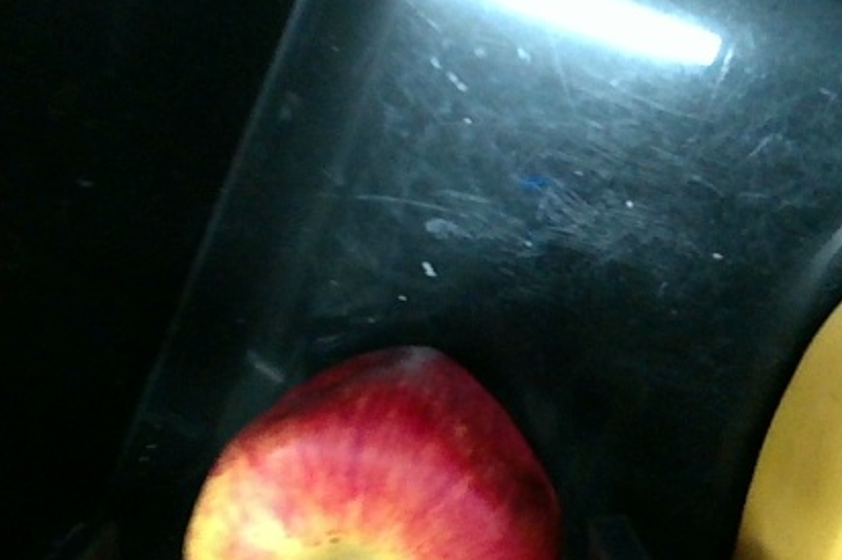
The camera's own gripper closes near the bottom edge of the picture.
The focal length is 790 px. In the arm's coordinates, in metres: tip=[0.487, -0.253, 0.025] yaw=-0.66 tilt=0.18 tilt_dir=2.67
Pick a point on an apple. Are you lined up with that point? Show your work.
Apple: at (372, 540)
Where the gripper would land: (359, 537)
Gap right in the image ≈ 0.010 m
Gap up in the image ≈ 0.015 m
Image right, in the arm's axes = (cos(yaw), sin(yaw)) = (cos(-0.66), sin(-0.66)) = (0.790, -0.613)
Image up, in the arm's axes = (-sin(yaw), cos(yaw)) = (0.613, 0.790)
Move = gap right * image right + gap up * image up = 0.010 * (0.790, -0.613) + 0.015 * (0.613, 0.790) = (0.017, 0.006) m
Goal = tip + move = (0.487, -0.253) + (0.017, 0.006) = (0.504, -0.247) m
Distance to move = sqrt(0.017^2 + 0.006^2) = 0.018 m
Lined up (within 0.02 m)? 0.018 < 0.02, so yes
